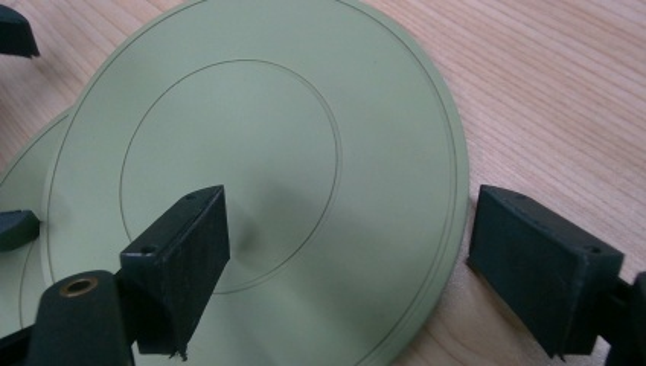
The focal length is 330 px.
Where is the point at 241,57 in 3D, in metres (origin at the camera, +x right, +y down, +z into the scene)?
(-0.028, -0.044, 0.116)

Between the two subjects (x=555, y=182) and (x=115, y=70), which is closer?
(x=555, y=182)

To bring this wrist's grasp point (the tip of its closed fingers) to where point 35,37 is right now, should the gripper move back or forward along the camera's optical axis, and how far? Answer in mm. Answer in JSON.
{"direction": "forward", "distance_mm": 72}

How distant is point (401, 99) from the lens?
0.11 metres

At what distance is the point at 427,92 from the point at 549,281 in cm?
6.6

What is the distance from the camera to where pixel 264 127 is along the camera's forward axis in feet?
0.34

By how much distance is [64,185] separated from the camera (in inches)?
4.74

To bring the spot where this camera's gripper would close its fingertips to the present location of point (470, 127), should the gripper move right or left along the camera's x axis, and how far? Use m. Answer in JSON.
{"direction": "right", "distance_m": 0.041}

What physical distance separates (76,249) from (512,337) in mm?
139

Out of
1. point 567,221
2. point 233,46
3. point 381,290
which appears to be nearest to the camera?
point 567,221

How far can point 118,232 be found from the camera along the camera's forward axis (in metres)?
0.11

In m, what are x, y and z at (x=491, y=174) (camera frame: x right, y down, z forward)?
(0.055, -0.003, 0.107)

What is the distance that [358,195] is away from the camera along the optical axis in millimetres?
97

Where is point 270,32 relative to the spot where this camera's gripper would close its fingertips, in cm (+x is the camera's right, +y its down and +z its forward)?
(-2.7, -5.9, 0.3)

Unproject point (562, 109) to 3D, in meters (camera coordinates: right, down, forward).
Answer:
(0.078, -0.024, 0.106)

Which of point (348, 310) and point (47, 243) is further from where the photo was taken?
point (47, 243)

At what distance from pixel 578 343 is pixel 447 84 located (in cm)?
8.1

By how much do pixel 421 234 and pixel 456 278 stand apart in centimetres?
1.8

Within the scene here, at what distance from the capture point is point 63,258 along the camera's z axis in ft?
0.36

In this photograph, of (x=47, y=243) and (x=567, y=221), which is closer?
(x=567, y=221)

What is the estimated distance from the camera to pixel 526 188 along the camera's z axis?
10.4cm

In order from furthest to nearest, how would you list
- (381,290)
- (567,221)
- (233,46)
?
(233,46) > (381,290) > (567,221)

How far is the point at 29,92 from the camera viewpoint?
0.17m

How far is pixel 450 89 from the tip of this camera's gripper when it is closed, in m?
0.05

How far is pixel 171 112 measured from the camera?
117 mm

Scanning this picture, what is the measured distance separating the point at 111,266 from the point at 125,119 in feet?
0.17

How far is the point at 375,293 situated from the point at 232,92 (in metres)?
0.08
